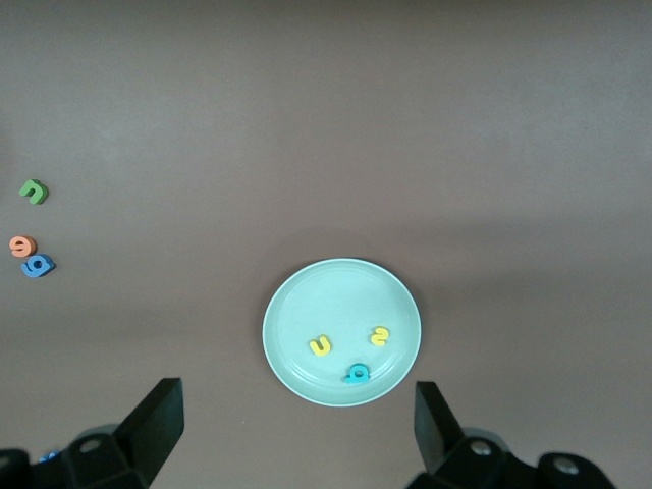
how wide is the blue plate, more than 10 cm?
Yes.
